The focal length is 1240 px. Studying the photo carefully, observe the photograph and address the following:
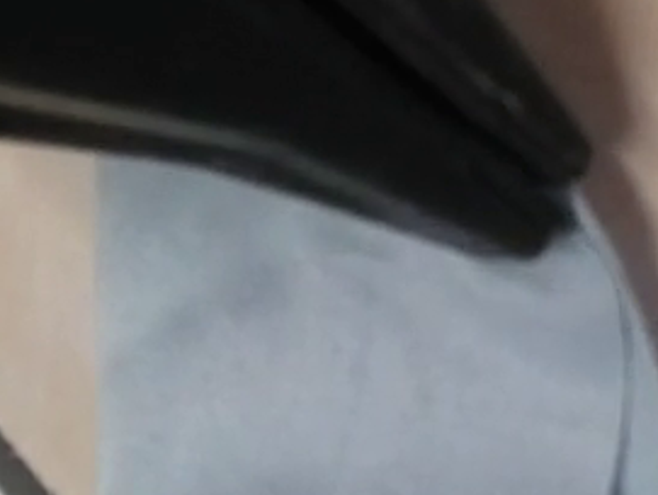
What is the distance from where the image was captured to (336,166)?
0.105m

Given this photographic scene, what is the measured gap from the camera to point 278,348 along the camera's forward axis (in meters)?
0.146

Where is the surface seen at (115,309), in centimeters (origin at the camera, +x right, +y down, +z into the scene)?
(-2.7, 0.8, 15.6)

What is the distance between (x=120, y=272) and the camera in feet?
0.512

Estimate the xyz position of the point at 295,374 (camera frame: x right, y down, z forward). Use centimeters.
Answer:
(-0.4, 1.5, 14.5)

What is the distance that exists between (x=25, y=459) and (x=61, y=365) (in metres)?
0.015

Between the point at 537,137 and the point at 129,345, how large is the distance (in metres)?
0.063

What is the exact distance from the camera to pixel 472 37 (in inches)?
4.29

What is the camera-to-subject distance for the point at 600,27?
0.130 meters

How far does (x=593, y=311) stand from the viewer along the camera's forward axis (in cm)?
12.9

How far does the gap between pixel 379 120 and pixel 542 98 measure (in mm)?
19

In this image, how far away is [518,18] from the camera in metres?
0.134

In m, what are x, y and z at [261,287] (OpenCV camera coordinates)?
(-0.008, 0.005, 0.147)

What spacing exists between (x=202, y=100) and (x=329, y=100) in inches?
0.47

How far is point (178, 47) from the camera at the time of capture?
0.305ft

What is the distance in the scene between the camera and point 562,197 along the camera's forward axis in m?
0.129

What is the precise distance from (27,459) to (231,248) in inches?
1.76
